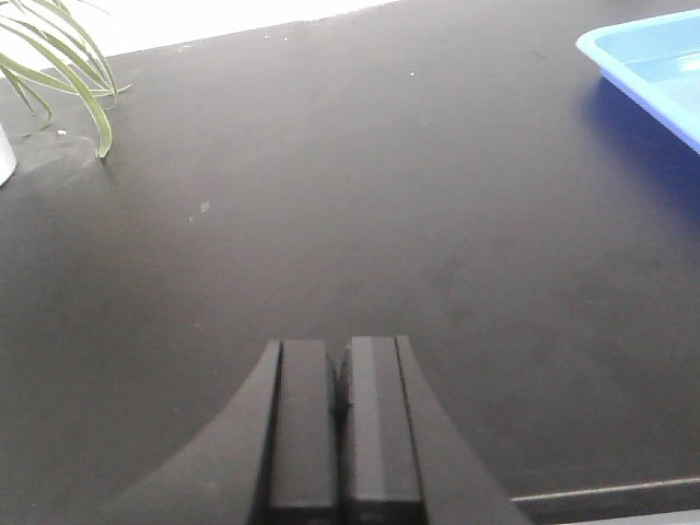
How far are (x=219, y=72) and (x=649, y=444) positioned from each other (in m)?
0.603

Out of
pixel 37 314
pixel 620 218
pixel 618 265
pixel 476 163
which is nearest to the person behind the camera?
pixel 618 265

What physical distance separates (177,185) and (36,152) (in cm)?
21.5

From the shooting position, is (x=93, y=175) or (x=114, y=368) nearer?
(x=114, y=368)

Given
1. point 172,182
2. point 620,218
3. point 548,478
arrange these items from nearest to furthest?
point 548,478
point 620,218
point 172,182

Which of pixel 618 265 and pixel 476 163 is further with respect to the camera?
pixel 476 163

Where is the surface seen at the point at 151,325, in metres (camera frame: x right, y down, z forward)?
(-0.112, 0.050, 0.322)

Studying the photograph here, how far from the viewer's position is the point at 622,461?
0.687ft

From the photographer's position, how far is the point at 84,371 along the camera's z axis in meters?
0.301

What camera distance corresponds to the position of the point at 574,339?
25.8 centimetres

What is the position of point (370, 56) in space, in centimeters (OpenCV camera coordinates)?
(3.5, -21.2, 61.9)

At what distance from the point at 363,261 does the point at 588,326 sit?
0.425 feet

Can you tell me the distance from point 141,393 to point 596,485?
0.700ft

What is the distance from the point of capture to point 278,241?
36.6 cm

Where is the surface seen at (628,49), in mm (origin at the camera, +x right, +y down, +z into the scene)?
(251, -167, 473)

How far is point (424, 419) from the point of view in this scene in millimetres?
85

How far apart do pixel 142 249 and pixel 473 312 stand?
0.781 feet

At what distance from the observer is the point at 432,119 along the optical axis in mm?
465

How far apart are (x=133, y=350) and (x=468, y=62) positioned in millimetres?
425

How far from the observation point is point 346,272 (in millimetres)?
327

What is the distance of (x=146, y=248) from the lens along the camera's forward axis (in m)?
0.389

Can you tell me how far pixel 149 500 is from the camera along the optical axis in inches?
2.58

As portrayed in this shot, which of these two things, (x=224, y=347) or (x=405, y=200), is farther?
(x=405, y=200)
